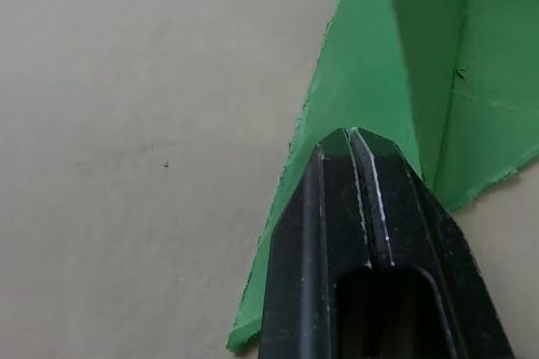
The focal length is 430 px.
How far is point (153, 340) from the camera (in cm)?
8.3
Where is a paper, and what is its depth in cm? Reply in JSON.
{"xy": [457, 49], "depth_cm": 12.0}
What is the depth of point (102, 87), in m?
0.115
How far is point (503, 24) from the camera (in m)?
0.128
